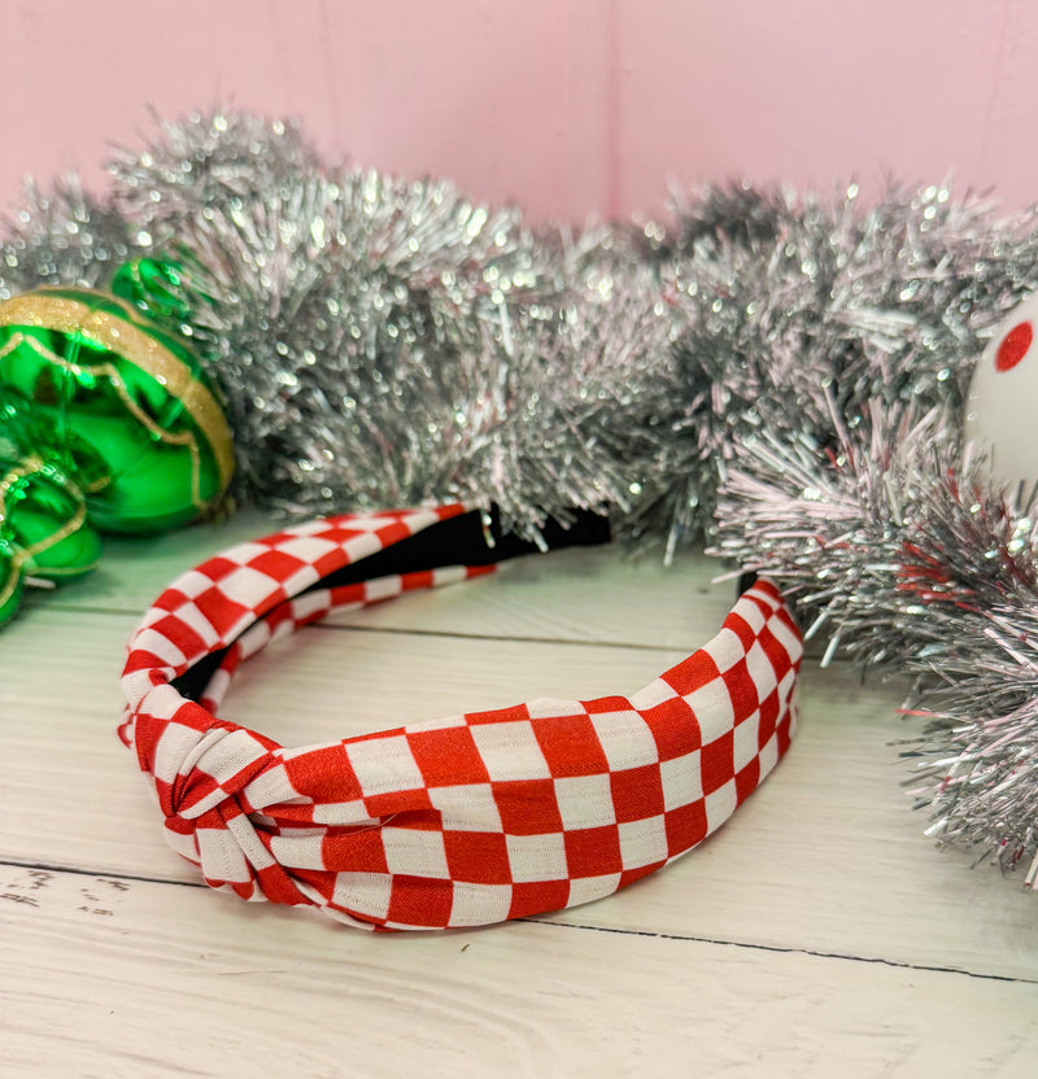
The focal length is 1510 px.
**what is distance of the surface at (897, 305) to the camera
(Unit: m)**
Approx. 0.426 meters.

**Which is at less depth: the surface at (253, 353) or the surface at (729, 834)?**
The surface at (729, 834).

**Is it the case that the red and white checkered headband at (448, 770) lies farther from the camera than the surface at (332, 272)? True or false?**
False.

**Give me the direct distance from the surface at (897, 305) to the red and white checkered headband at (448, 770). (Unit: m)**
Approx. 0.195 meters.

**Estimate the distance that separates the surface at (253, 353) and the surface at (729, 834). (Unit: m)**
Approx. 0.212 meters.

